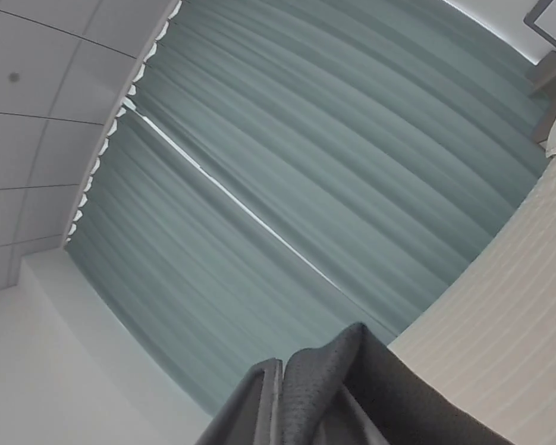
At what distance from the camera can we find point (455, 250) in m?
1.546

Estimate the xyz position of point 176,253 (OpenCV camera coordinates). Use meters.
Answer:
(-0.743, 0.234, 2.205)

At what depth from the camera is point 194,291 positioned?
219.4 cm

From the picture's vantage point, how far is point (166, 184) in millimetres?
2154

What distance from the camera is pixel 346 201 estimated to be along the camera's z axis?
1.720 metres

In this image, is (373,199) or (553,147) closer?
(553,147)

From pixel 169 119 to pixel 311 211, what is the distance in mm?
1223

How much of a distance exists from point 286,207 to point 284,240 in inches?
7.93

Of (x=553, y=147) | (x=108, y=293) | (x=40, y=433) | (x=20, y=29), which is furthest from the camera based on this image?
(x=108, y=293)

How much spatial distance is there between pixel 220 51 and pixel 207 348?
2142mm

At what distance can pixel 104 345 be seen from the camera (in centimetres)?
229.6

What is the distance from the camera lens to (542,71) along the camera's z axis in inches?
45.20

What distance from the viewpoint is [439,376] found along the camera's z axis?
2.851ft

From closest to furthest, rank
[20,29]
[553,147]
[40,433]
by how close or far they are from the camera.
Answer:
[553,147], [20,29], [40,433]

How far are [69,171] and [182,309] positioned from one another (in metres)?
1.475

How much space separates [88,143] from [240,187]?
140.8 centimetres

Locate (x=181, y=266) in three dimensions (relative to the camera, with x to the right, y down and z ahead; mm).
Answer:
(-707, 330, 2205)

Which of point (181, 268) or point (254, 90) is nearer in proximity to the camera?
point (254, 90)

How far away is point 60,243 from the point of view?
2681mm

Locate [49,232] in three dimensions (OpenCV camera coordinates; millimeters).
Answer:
(-2132, 124, 2469)

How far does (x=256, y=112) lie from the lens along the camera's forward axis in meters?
1.834

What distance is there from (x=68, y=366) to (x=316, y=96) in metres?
2.817

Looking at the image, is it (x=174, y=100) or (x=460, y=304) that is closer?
(x=460, y=304)
